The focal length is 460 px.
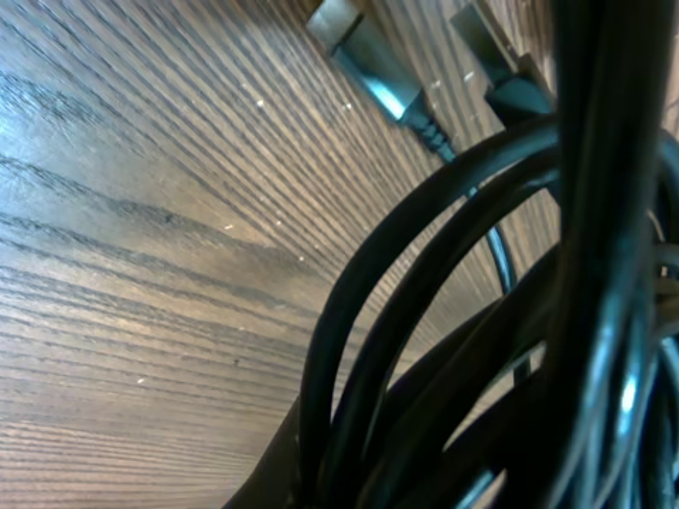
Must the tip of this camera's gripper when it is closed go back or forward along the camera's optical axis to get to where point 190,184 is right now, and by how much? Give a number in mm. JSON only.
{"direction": "forward", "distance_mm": 30}

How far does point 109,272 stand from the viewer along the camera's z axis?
0.137 m

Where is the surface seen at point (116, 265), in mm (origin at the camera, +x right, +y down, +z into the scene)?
(-66, 3, 136)

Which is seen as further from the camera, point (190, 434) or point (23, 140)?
point (190, 434)

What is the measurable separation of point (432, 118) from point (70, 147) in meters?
0.097

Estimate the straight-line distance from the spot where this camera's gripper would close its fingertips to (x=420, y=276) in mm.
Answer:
38

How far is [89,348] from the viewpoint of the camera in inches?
6.23

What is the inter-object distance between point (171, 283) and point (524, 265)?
16.9 cm

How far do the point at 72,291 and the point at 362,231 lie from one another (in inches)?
3.73

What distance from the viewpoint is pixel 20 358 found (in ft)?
0.490

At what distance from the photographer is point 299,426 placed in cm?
7.6

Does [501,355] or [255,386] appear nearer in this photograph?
[501,355]

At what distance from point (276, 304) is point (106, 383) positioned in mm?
71

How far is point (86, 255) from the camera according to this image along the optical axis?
0.130m

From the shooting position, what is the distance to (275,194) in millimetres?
139

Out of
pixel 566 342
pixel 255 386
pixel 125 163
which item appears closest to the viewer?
pixel 566 342

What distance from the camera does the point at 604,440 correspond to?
0.062 m

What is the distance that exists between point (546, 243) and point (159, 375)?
189 millimetres

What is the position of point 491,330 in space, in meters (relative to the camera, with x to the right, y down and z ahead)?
(0.023, 0.012, 0.070)

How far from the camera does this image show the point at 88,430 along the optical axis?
0.194 meters

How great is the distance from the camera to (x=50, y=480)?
0.698 ft

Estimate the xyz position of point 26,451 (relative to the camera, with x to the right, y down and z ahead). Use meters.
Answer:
(-0.129, 0.081, 0.189)

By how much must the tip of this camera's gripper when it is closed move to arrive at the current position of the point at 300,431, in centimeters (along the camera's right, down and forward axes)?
(-0.7, -0.5, -2.1)

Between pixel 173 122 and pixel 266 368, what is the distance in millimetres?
131

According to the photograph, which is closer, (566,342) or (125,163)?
(566,342)

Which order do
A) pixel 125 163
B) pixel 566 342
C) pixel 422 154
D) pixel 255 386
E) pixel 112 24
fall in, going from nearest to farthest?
pixel 566 342 → pixel 112 24 → pixel 125 163 → pixel 422 154 → pixel 255 386

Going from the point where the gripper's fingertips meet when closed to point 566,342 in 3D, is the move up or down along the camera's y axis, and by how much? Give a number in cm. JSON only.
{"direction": "up", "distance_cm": 2.2}
